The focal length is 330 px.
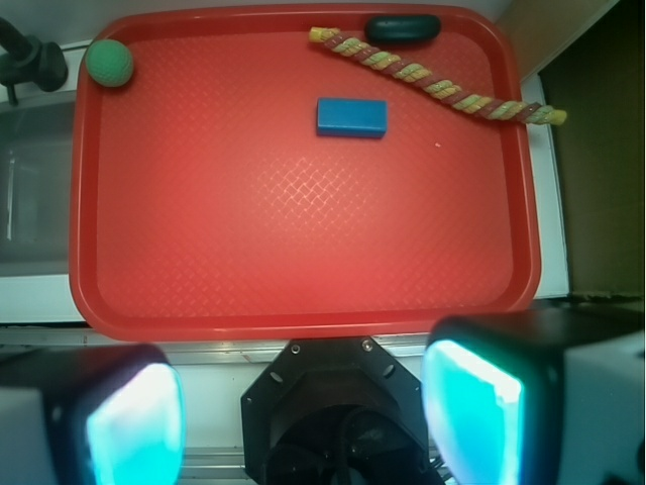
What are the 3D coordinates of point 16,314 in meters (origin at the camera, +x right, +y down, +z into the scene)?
(-0.299, 0.069, 0.317)

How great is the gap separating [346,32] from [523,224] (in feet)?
0.83

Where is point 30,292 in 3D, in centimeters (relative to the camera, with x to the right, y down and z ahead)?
(-28.2, 4.6, 32.0)

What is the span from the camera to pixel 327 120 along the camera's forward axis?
303 mm

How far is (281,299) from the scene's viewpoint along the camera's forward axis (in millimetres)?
303

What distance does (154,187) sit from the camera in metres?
0.31

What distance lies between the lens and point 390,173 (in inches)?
12.38

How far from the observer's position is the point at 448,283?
1.007 feet

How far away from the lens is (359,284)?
12.02 inches

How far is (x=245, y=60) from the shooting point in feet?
1.05

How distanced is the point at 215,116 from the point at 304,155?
9.4cm

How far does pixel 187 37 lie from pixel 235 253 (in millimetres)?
224

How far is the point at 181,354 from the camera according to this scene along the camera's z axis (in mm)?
307

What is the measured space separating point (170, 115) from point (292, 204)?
148mm

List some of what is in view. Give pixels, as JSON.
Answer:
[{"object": "multicolored rope", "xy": [435, 88]}]
